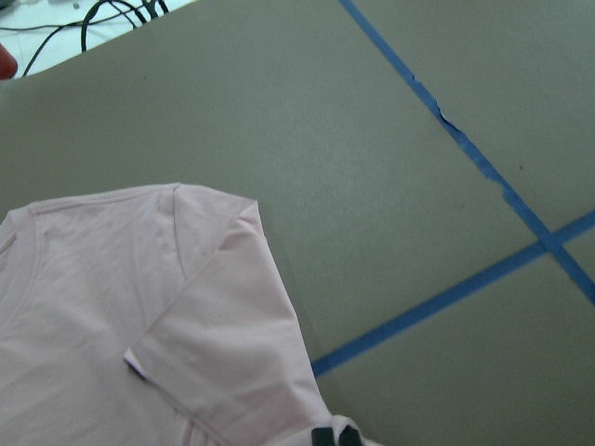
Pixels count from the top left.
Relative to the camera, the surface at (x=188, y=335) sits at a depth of 0.30 metres.
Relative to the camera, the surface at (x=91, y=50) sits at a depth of 0.46 metres.
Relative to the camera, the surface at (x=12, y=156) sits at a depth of 0.41 metres.
